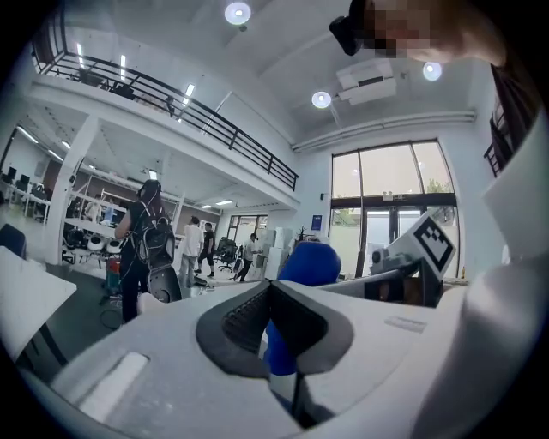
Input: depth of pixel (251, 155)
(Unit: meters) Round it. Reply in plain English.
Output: Judging by eye, pixel (251, 155) is 3.2 meters from the camera.
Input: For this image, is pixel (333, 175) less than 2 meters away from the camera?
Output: nope
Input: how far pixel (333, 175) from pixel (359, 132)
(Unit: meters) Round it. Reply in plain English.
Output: The distance separating pixel (333, 175) and pixel (359, 132) is roughly 1.6 meters.
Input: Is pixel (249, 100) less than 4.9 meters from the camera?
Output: yep
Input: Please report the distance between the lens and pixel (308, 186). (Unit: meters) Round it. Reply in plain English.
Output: Pixel (308, 186) sits 4.3 meters from the camera.
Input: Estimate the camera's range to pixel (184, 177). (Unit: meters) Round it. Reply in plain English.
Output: The distance between the lens and pixel (184, 177) is 3.4 meters.
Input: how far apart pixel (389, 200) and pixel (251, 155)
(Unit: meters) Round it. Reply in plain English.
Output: The segment joining pixel (389, 200) and pixel (251, 155) has a length of 3.9 meters.
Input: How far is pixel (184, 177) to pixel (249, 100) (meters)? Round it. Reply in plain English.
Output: From pixel (184, 177) to pixel (249, 100) it is 3.0 meters.
